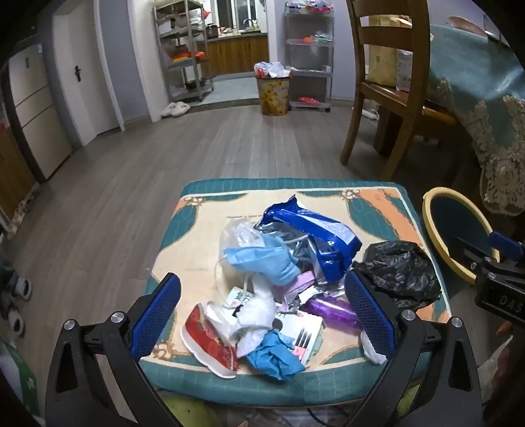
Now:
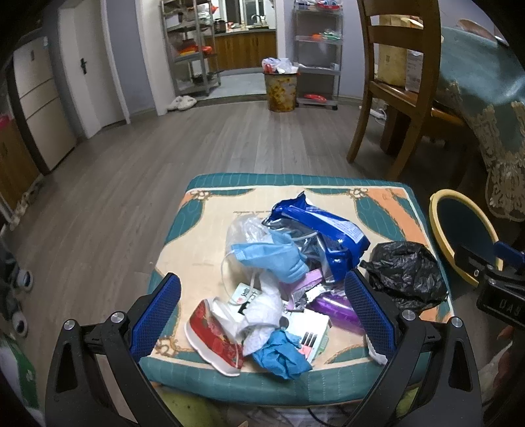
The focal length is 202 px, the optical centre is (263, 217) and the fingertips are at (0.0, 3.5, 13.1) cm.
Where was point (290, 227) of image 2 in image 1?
[282, 230]
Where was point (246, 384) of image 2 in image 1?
[241, 386]
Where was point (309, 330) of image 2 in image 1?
[302, 332]
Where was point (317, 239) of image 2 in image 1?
[308, 241]
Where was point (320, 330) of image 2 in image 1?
[313, 332]
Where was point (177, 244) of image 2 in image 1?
[171, 250]
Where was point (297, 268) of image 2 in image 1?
[288, 270]
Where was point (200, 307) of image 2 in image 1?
[194, 311]
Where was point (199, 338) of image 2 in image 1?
[195, 341]
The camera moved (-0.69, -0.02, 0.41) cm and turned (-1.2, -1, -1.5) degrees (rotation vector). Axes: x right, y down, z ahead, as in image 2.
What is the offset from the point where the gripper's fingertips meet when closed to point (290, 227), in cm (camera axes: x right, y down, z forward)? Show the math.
In image 1: (282, 230)
Lens distortion: small
Corrected for the turn = (282, 230) rotated by (1.2, 1, 1.5) degrees = (285, 226)
Disparity in x = 285 − 290 = -5 px, too small to triangulate
Estimated depth ≈ 28.1 cm
Right of the camera = (x − centre x) × depth ÷ focal length = (290 − 263) × 28.1 ÷ 202 = 3.8 cm
Down from the camera = (y − centre y) × depth ÷ focal length = (227 − 217) × 28.1 ÷ 202 = 1.4 cm
Offset = (right, down, depth) − fingertips = (3.8, 1.4, 28.1) − (0.0, 3.5, 13.1) = (3.8, -2.1, 15.0) cm
Between the fingers? no
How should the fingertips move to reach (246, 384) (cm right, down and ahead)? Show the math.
In image 1: (241, 386)
Lens distortion: too large to triangulate
Estimated depth ≈ 17.9 cm
Right of the camera ≈ -2.0 cm
Down from the camera ≈ 20.0 cm
Offset = (right, down, depth) − fingertips = (-2.0, 20.0, 17.9) − (0.0, 3.5, 13.1) = (-2.0, 16.5, 4.8) cm
Between the fingers? no
